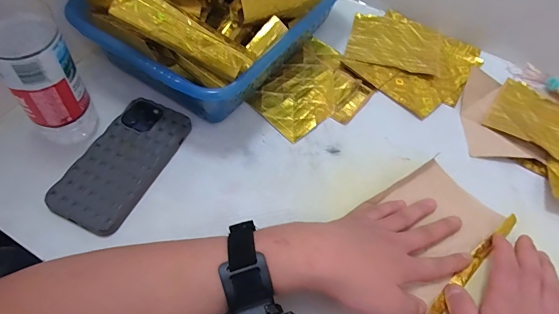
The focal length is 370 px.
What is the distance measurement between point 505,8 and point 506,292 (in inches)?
21.64

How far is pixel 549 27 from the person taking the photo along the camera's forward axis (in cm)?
65.6

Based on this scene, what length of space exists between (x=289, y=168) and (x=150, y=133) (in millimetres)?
163

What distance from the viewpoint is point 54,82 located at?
1.082 ft

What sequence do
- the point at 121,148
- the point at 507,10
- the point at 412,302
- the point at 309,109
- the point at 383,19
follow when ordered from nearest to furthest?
the point at 412,302 < the point at 121,148 < the point at 309,109 < the point at 383,19 < the point at 507,10

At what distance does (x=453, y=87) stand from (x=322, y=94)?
18.6 cm

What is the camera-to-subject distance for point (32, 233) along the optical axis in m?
0.34

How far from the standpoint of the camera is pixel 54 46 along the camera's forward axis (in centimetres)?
31.4

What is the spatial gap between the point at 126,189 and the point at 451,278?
1.102ft

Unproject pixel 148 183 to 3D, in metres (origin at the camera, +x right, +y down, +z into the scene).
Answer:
(-0.140, 0.028, 0.382)

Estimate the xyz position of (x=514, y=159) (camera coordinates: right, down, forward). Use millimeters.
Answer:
(281, 3, 452)

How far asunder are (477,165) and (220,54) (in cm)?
32.6

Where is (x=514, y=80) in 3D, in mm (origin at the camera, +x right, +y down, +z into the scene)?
(333, -108, 537)

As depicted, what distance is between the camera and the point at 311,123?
45.0 centimetres

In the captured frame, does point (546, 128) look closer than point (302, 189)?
No

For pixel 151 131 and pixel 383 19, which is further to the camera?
pixel 383 19

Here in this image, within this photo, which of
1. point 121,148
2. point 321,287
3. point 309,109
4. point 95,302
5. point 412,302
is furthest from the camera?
point 309,109

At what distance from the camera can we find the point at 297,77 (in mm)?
495

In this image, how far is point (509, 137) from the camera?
0.47 meters

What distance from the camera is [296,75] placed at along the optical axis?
0.50 metres

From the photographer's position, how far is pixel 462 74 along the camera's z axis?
0.53m

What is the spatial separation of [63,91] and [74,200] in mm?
106

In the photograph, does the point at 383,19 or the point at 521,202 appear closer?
the point at 521,202
